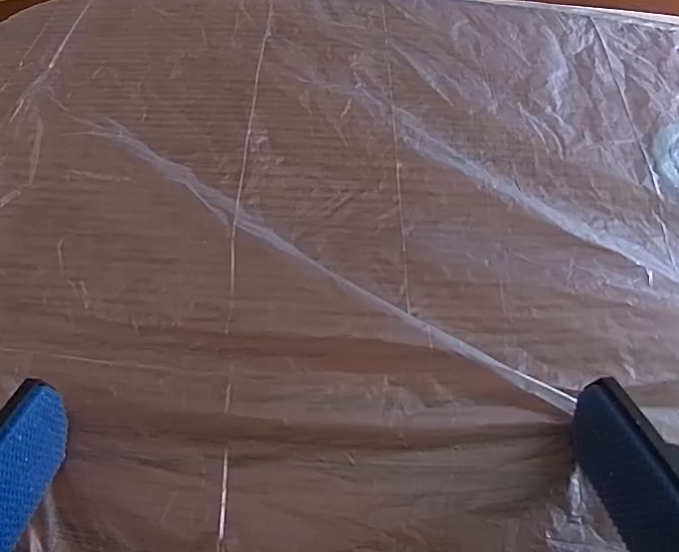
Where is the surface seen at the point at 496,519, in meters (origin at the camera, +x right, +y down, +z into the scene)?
(0.028, 0.044, 0.101)

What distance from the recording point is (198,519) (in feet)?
0.33

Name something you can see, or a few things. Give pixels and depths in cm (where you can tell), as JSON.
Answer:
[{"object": "wrinkled clear plastic sheet", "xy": [423, 211]}, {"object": "wooden table", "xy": [164, 271], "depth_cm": 12.5}]

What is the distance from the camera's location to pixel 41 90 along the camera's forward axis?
15.2 centimetres

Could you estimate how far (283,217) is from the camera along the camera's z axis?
5.22 inches

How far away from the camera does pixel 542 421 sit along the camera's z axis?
11.1 cm

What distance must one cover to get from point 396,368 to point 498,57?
0.10m

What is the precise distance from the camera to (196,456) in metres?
0.10

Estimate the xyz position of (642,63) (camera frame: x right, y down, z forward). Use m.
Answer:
(0.097, -0.065, 0.169)

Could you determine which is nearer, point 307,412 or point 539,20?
point 307,412

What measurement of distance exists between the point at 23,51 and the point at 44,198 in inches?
2.49

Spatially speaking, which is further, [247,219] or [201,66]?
[201,66]

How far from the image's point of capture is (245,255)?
0.13 m

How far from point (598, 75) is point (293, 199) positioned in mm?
101

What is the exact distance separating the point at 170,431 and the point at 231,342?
21 millimetres

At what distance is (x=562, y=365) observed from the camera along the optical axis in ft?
0.38

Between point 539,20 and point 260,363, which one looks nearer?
point 260,363

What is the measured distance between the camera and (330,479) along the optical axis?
0.10 metres
